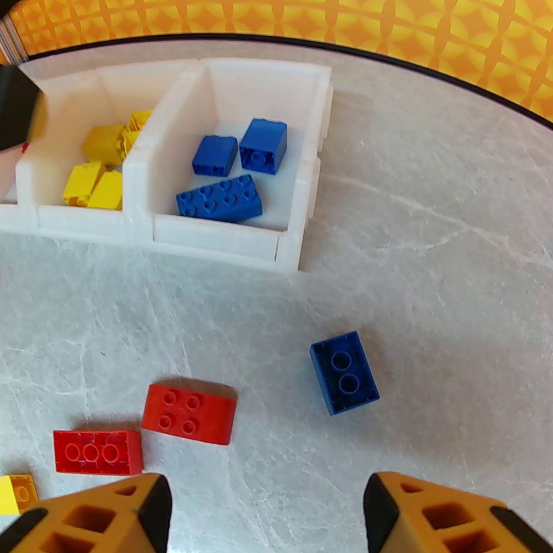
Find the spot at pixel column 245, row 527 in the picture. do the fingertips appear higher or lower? higher
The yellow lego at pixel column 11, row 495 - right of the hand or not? no
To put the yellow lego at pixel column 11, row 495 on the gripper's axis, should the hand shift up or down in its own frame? down
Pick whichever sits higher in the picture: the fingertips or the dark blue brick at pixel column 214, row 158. the dark blue brick at pixel column 214, row 158
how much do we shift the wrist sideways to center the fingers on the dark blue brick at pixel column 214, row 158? left by 4.1 cm
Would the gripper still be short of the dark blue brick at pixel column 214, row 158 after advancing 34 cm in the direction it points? no
